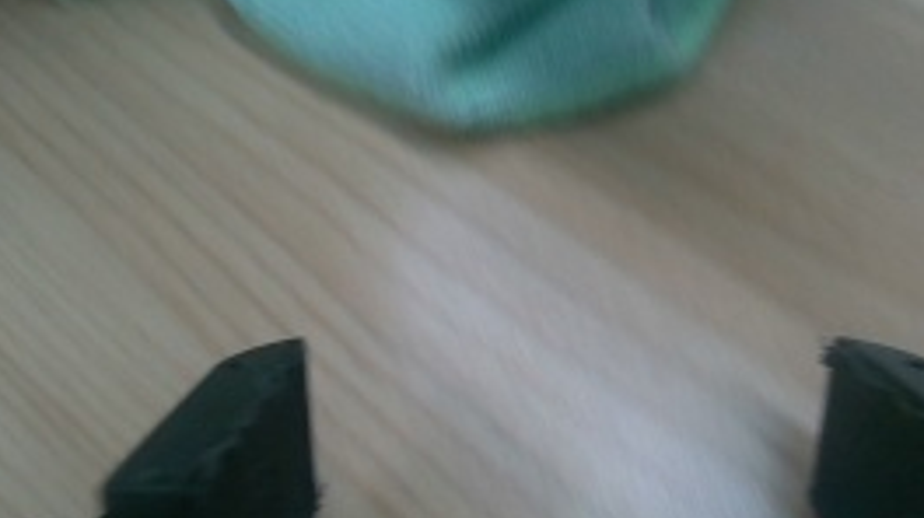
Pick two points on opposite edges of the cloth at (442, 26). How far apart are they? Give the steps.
Physical size: about 9.5 cm
Edges: (253, 26), (715, 26)
Size in pixels = 715 - 253 = 462 px
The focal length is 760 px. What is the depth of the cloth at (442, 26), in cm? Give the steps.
Depth = focal length * physical size / size in pixels = 760 * 9.5 / 462 = 15.6 cm
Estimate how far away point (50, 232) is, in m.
0.144
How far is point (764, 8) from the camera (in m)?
0.150
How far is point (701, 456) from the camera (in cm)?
11.1
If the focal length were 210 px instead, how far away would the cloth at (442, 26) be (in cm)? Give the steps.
Depth = focal length * physical size / size in pixels = 210 * 9.5 / 462 = 4.3 cm
